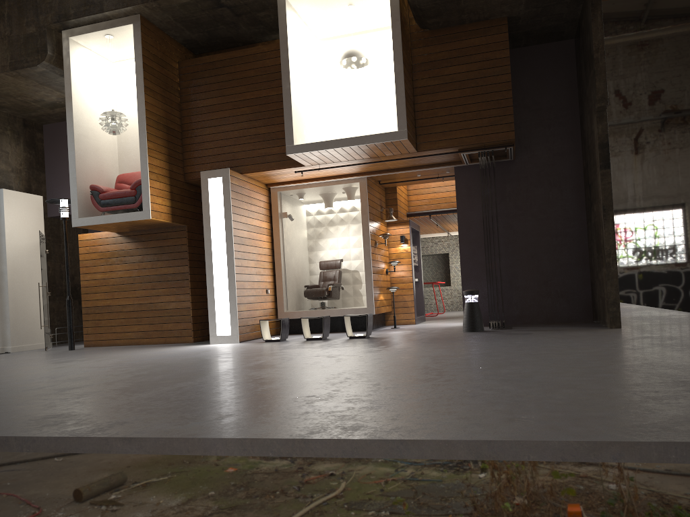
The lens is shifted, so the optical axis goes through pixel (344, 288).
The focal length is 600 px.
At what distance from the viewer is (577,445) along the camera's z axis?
2.59m

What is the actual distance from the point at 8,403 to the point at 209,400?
1.77m

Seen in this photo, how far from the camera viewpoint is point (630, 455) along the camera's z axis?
2535 millimetres

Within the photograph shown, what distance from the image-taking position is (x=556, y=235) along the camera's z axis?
424 inches

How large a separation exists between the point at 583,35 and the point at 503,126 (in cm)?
189

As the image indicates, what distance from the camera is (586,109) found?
31.9ft

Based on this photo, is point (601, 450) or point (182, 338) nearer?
point (601, 450)

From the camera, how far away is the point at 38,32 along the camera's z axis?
10477 millimetres

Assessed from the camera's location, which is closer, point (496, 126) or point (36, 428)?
point (36, 428)

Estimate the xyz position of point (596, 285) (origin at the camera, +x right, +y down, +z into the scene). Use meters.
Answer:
(4.18, -0.04, 9.95)

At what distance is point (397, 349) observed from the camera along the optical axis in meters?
7.40

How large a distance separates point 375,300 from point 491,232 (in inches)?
102

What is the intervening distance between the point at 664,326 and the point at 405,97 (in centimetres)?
513

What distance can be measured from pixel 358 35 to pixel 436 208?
468cm

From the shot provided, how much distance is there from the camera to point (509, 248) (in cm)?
1101

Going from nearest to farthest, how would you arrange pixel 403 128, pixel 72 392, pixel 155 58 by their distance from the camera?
1. pixel 72 392
2. pixel 403 128
3. pixel 155 58

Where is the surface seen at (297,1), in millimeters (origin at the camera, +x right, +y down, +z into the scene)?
(-788, -4757, 9896)

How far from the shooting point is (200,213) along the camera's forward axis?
38.8ft

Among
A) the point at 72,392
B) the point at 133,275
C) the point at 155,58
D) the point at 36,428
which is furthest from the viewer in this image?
the point at 133,275

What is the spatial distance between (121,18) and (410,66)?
506 cm

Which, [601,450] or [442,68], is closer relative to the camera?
[601,450]

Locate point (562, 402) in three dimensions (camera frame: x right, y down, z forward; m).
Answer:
(1.27, 0.66, 3.47)

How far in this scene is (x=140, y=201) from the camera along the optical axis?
1040 centimetres
